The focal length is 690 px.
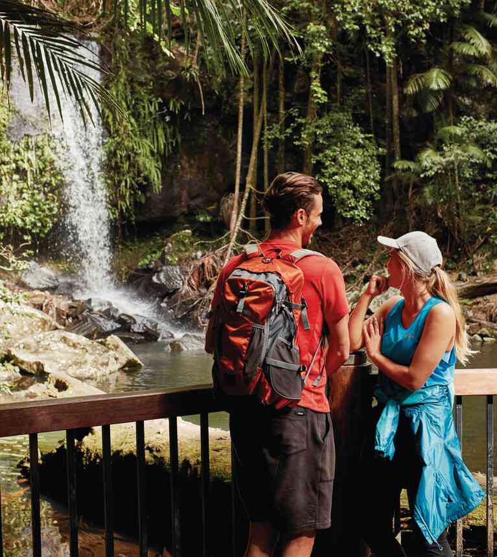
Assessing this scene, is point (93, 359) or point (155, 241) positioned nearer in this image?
point (93, 359)

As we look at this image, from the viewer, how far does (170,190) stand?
18.8m

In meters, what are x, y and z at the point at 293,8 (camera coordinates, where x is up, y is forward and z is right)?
(6.12, 15.55, 1.03)

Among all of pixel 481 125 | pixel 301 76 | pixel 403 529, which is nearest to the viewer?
pixel 403 529

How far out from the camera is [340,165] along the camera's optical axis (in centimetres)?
1609

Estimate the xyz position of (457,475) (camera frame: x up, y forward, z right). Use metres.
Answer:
(-0.71, 2.48, 0.75)

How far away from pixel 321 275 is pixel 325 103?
16.6 meters

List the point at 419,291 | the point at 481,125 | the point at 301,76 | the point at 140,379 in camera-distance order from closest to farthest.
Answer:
the point at 419,291
the point at 140,379
the point at 481,125
the point at 301,76

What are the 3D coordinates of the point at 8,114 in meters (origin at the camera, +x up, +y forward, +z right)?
(3.54, 14.81, -5.18)

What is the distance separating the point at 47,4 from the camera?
14.8 meters

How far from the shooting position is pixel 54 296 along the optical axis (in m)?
14.2

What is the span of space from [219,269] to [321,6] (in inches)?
257

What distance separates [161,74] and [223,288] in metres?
16.0

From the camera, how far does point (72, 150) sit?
679 inches

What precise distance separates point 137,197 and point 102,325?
5.89 metres

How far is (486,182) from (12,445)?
13947 mm

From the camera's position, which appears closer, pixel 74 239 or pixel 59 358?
pixel 59 358

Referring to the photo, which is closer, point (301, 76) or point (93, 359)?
point (93, 359)

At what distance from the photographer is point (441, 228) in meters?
16.8

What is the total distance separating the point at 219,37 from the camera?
12.6ft

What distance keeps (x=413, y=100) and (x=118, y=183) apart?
312 inches

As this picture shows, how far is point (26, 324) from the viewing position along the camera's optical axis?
11297 millimetres

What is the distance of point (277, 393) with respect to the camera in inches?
85.7
